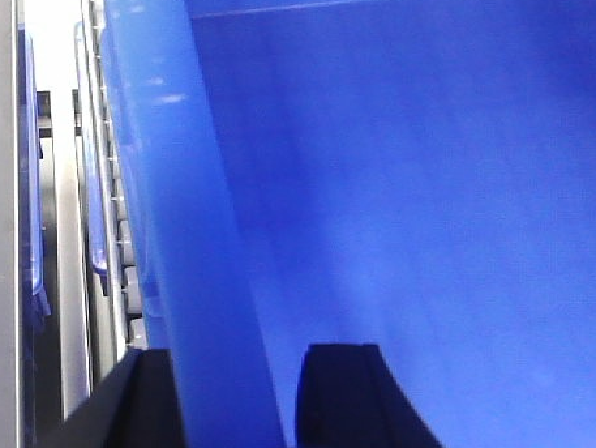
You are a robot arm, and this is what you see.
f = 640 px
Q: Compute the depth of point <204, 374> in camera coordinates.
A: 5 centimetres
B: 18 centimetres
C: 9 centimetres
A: C: 9 centimetres
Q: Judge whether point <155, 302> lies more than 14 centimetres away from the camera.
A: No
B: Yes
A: A: No
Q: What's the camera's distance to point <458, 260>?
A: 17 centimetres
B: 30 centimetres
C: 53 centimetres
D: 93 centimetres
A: B: 30 centimetres
